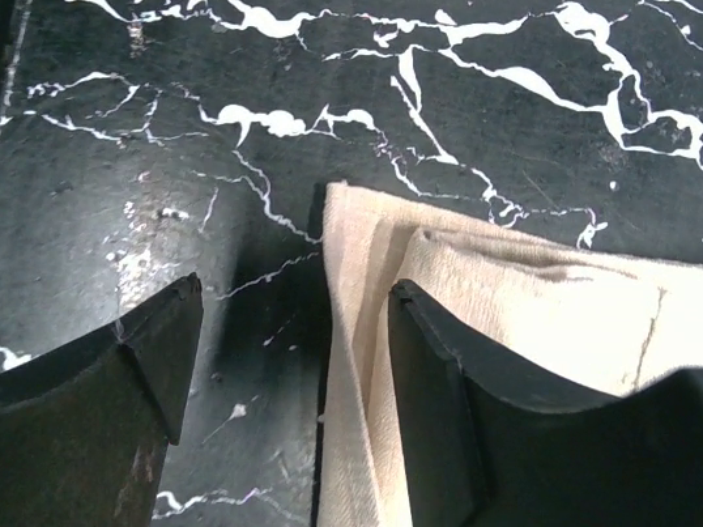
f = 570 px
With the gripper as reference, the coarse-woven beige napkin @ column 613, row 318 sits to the right.
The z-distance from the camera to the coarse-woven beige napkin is 0.185 m.
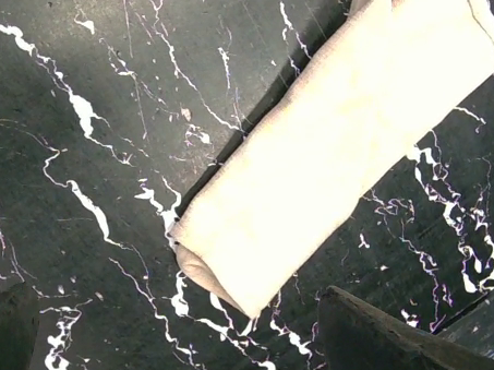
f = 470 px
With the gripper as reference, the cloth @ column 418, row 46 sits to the right.
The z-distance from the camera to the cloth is 0.307 m.
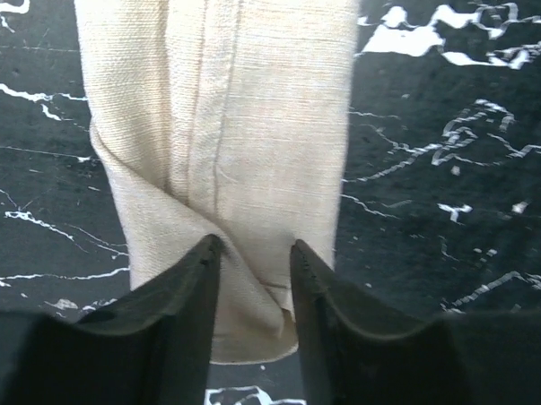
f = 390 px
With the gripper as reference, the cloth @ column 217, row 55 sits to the left.
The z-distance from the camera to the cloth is 0.126 m.
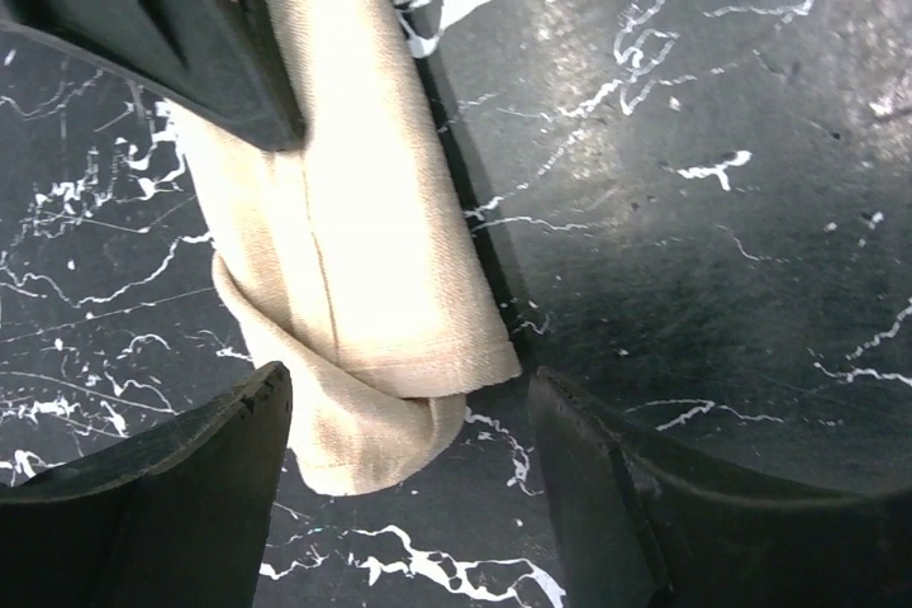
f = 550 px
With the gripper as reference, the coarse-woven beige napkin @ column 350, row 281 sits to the left.
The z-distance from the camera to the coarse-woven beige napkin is 0.172 m.
